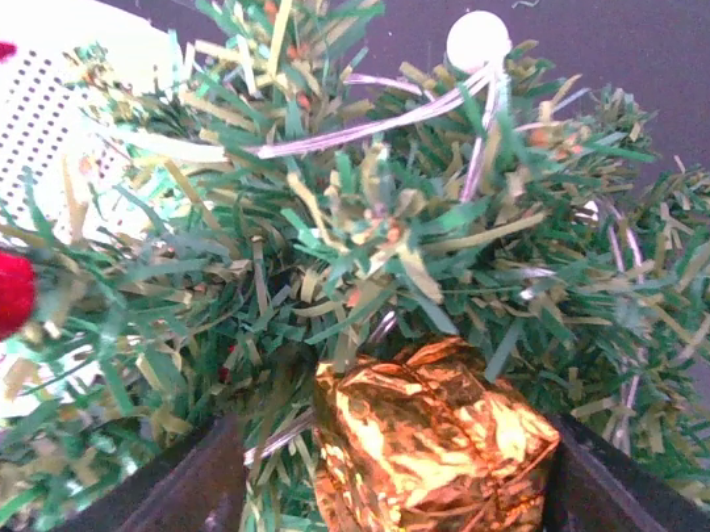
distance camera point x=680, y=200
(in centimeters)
14.3 cm
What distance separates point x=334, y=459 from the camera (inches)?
3.6 in
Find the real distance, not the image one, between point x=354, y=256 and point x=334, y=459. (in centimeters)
4.0 cm
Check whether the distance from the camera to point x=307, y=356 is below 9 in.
yes
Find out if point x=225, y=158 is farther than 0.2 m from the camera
no
